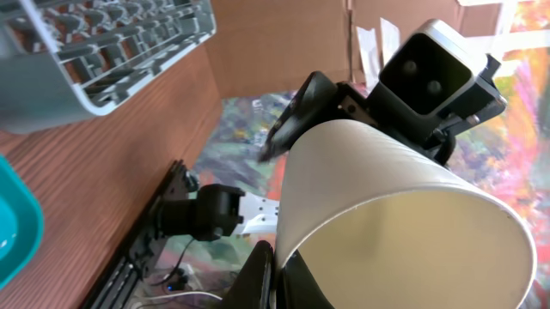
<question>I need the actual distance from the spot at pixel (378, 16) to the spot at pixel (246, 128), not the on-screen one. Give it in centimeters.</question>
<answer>54.7cm</answer>
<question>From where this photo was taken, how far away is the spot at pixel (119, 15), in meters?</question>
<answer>0.451m</answer>
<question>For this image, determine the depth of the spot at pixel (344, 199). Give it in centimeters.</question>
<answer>6.9cm</answer>
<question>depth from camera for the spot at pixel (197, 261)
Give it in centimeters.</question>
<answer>142.9cm</answer>
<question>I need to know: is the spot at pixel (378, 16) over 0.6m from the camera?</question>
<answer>yes</answer>
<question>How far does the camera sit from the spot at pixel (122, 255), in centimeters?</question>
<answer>40.3cm</answer>
